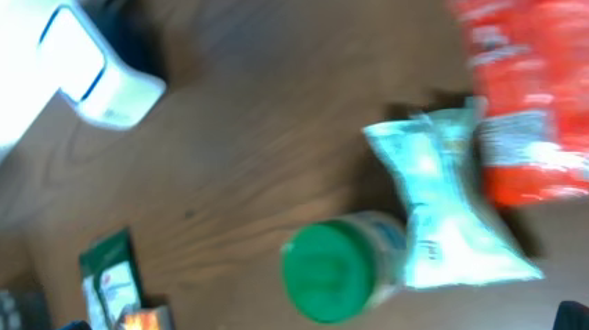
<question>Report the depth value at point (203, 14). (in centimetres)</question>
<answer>47.4 centimetres</answer>
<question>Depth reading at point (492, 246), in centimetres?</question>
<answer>27.1 centimetres</answer>
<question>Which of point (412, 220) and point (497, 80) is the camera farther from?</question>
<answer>Point (412, 220)</answer>
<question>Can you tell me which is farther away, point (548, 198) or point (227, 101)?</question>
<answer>Point (227, 101)</answer>
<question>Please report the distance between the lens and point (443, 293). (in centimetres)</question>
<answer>32.2 centimetres</answer>
